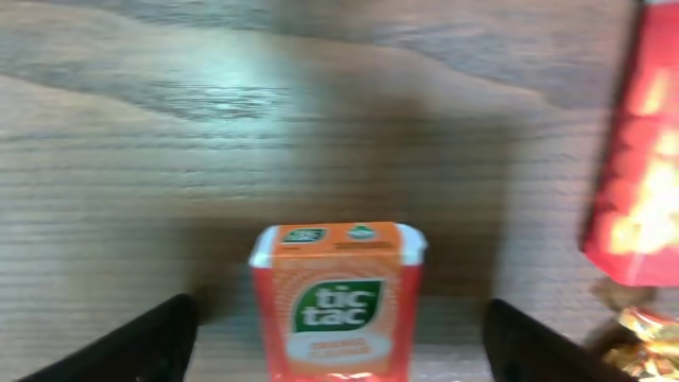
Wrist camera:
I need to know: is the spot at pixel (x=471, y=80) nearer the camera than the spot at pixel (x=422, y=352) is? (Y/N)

Y

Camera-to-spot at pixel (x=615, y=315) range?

3.8 inches

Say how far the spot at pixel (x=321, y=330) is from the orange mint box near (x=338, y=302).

0.4 inches

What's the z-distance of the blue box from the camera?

no blue box in view

